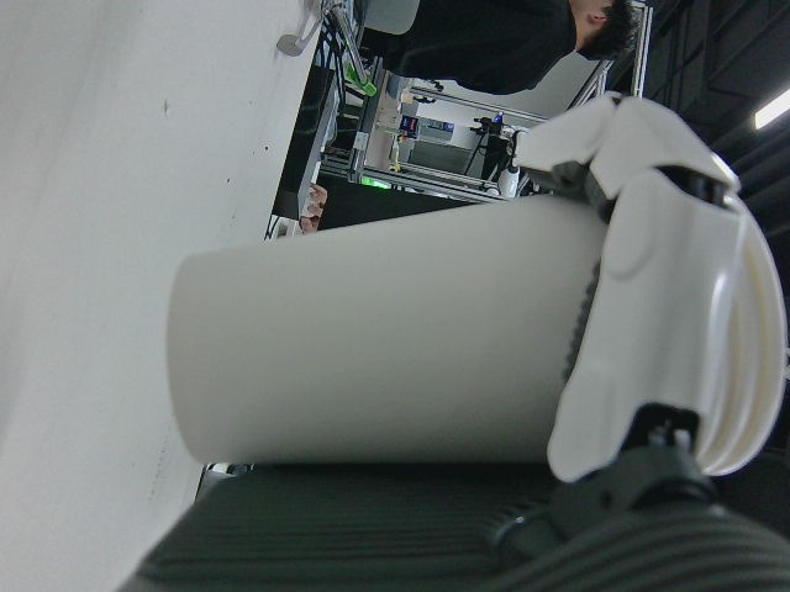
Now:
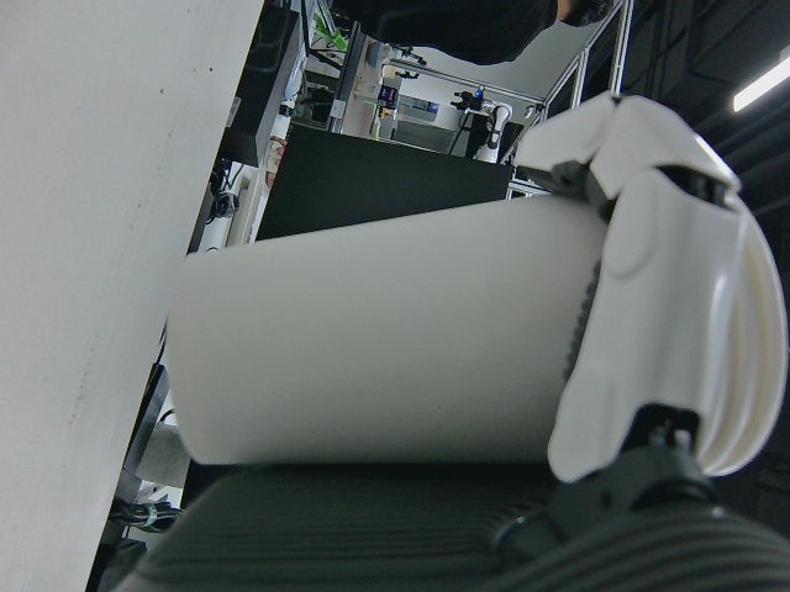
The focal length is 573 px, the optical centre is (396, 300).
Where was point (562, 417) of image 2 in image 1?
on the gripper
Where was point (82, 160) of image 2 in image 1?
[166, 261]
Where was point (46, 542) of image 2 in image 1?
out of view
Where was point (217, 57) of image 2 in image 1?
[272, 135]
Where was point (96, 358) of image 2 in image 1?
[171, 434]
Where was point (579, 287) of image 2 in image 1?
moved
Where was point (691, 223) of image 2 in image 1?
moved
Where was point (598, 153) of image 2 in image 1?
on the gripper
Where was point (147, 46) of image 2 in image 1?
[219, 144]
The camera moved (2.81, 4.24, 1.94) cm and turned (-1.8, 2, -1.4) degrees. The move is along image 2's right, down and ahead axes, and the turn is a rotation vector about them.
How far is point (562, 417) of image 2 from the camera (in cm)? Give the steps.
Same point in image 1: it moves with the camera, so can't triangulate
Estimated depth ≈ 8.3 cm
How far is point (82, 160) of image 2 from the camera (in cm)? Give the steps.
Same point in image 1: (166, 261)
Lens distortion: small
Without the rotation = (166, 261) rotated by (1.8, -2, 1.4) degrees = (143, 236)
Shift in y = 236 − 160 = 76 px
Pixels from centre = 236 − 300 = -64 px
Depth = (focal length × move down − pixels from centre × move ahead) ÷ shift = (573 × 4.24 − (-64) × 1.94) ÷ 76 = (2429.52 − (-124.16)) ÷ 76 = 2553.68 ÷ 76 = 33.6 cm
